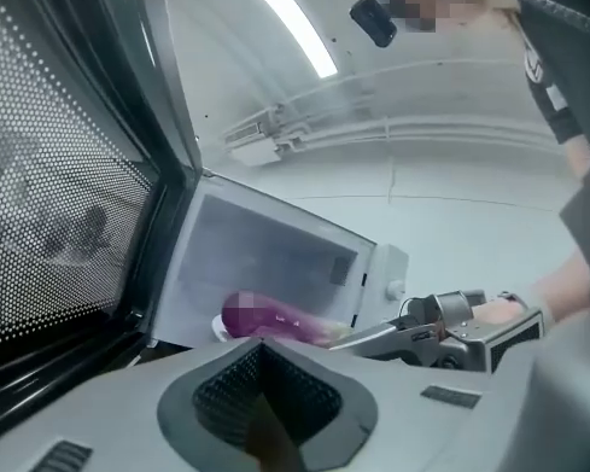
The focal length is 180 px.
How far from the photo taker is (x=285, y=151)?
2937 millimetres

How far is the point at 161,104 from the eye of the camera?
7.9 centimetres

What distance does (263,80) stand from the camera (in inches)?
82.88

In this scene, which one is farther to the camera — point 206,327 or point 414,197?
point 414,197

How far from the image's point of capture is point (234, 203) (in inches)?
9.31

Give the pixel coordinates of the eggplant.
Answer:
[267, 315]

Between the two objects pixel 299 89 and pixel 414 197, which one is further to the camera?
pixel 299 89

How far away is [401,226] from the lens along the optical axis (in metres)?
1.91

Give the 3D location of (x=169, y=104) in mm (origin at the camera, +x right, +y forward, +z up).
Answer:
(-77, 86, 87)

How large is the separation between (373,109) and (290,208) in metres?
2.85

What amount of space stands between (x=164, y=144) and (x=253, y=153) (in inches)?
131.65

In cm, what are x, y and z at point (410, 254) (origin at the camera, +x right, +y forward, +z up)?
(120.4, 176.8, -17.5)

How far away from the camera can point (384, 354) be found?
0.453 feet

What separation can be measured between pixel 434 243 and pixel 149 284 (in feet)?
7.24

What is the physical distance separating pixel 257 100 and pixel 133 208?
3053 millimetres

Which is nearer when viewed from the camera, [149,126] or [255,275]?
[149,126]

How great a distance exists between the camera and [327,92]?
7.312 feet

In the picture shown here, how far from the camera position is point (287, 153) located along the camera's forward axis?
309.2 cm
